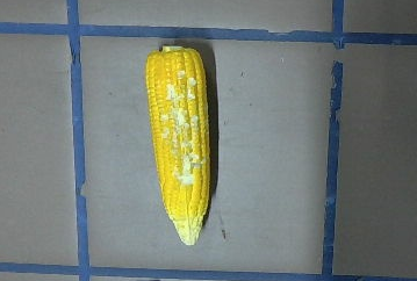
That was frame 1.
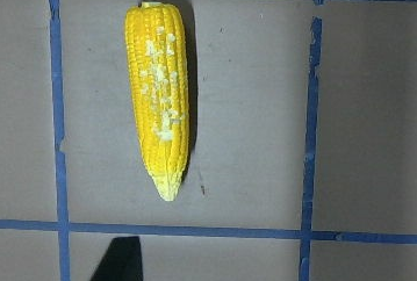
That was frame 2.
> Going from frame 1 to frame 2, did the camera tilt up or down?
down
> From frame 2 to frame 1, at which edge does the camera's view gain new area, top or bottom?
top
